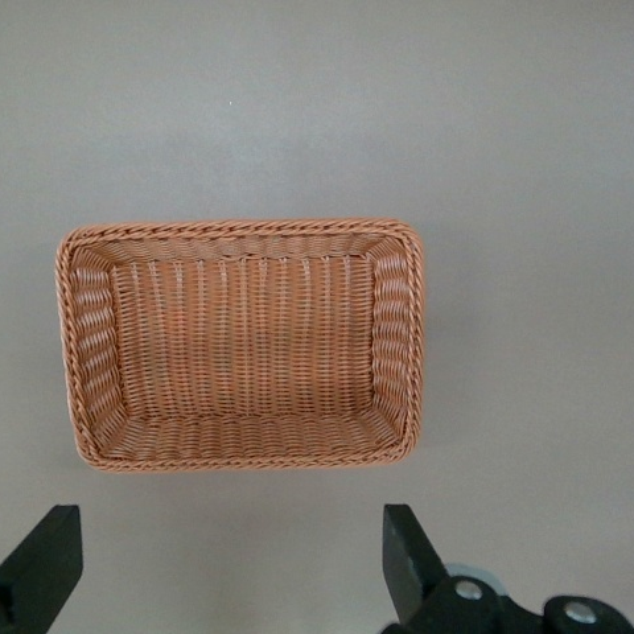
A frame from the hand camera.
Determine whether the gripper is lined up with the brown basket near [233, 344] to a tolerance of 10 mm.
nope
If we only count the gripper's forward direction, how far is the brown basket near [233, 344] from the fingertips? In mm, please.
381 mm
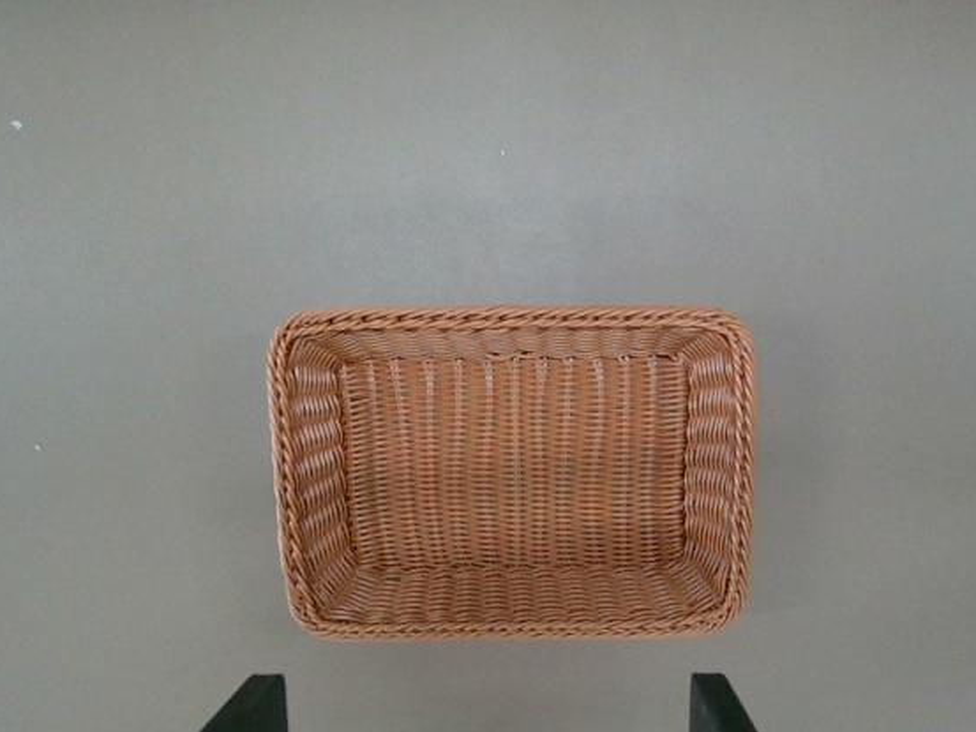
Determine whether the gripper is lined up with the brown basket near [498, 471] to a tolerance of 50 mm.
yep
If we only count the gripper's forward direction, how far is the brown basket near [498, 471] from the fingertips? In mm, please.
382 mm
